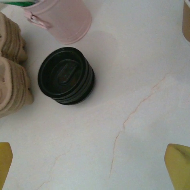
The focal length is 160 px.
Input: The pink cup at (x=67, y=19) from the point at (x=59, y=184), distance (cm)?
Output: 29 centimeters.
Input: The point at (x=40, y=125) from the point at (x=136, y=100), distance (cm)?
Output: 19 centimeters.
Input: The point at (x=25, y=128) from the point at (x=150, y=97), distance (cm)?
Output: 26 centimeters.
